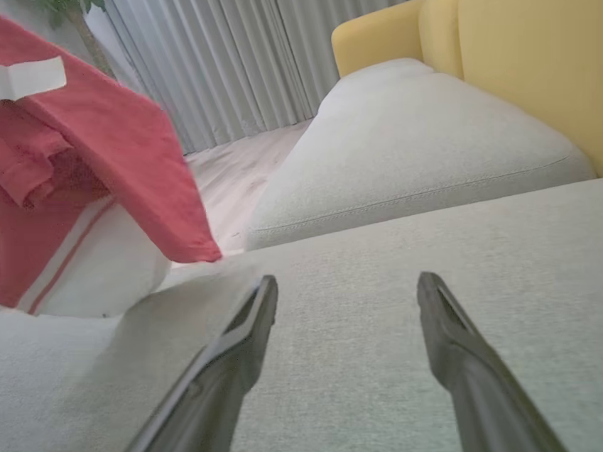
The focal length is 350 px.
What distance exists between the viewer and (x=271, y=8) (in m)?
3.323

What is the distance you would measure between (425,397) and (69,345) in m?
0.328

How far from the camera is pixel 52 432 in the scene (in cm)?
23.5

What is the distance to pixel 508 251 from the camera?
24.4 centimetres

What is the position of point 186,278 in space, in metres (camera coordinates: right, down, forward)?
(-0.122, 0.057, 0.388)

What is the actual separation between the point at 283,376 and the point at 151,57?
417.0 centimetres

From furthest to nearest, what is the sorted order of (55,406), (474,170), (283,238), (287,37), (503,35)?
(287,37) → (503,35) → (283,238) → (474,170) → (55,406)

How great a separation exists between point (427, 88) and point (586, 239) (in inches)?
36.16

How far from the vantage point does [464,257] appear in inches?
10.04

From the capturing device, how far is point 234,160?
2.951m

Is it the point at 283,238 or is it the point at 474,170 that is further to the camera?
the point at 283,238

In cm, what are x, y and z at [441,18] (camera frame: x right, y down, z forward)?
(60.9, -90.4, 152.9)

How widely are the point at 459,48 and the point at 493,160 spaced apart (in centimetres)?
117.9

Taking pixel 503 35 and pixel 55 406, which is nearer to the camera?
pixel 55 406

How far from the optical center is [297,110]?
3.660 metres

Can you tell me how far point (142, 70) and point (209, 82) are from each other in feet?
2.222

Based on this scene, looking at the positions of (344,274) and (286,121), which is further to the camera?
(286,121)

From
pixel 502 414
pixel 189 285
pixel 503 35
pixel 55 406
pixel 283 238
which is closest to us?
pixel 502 414

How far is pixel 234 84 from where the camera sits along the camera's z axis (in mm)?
3676

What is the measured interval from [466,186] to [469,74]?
0.977m

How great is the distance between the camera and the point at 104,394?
0.251m

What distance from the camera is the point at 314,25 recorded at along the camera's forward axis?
10.818ft

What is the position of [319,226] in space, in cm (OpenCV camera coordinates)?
(2.8, 0.2, 54.4)
